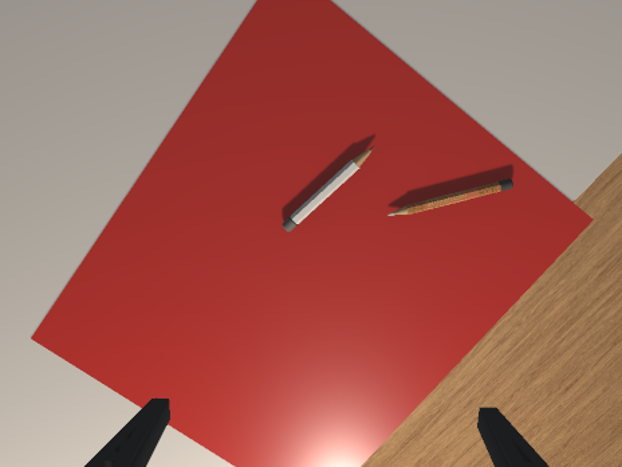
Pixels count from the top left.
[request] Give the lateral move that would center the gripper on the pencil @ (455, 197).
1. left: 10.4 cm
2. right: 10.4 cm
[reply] 2
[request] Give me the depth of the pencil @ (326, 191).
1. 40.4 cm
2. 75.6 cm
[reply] 1
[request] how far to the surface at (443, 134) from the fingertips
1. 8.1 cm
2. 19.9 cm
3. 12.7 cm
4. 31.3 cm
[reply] 4
